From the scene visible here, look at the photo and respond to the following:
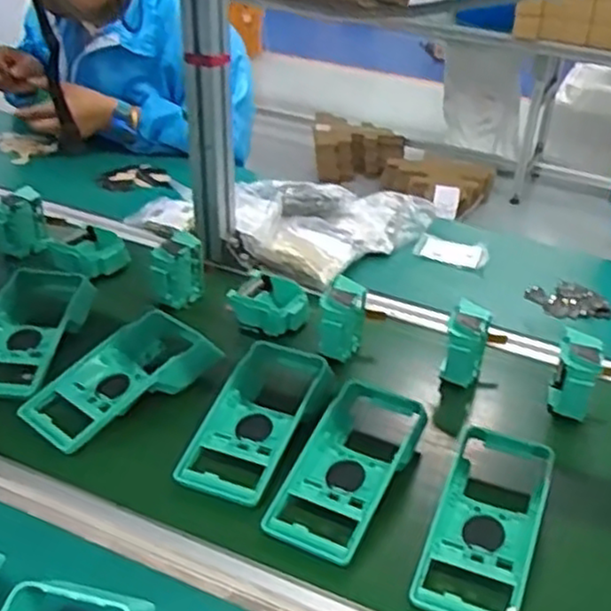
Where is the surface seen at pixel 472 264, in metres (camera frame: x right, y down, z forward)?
(0.241, -0.058, 1.003)

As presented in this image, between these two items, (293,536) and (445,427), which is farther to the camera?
(445,427)

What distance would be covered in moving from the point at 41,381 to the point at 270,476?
10.72 inches

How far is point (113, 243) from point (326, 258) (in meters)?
0.277

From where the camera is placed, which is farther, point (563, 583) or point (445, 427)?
point (445, 427)

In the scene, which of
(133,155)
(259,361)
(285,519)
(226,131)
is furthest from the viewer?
(133,155)

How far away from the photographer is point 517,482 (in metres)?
0.613

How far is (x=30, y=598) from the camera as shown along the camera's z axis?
469 millimetres

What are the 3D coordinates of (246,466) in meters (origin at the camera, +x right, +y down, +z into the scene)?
(-0.051, 0.144, 0.629)

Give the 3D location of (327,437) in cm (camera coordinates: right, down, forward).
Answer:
(2.1, 12.0, 63.0)

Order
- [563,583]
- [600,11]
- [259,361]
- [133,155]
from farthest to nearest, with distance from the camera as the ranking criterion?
[600,11], [133,155], [259,361], [563,583]

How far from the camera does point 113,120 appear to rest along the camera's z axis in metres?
1.270

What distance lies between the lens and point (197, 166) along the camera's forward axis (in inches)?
35.95

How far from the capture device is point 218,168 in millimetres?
914

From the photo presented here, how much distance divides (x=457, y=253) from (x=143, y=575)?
25.86 inches

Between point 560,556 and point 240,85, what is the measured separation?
1.032 metres

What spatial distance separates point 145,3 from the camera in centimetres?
122.7

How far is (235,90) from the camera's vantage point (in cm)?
132.9

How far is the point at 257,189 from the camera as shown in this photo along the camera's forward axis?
40.77 inches

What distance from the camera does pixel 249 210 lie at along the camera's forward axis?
3.271 ft

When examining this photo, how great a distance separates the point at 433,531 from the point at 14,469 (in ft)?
1.217

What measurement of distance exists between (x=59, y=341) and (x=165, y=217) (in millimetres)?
345

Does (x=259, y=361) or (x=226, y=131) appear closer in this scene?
(x=259, y=361)
